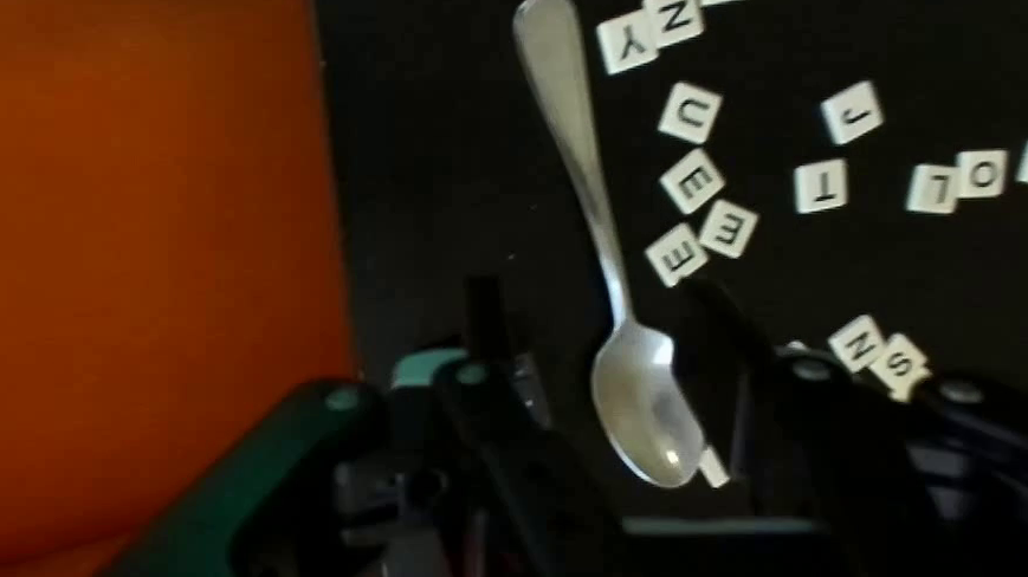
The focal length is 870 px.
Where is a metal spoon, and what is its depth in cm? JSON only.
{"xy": [646, 415], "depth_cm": 34.0}
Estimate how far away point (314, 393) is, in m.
0.12
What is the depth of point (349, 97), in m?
0.31
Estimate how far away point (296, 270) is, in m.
0.74
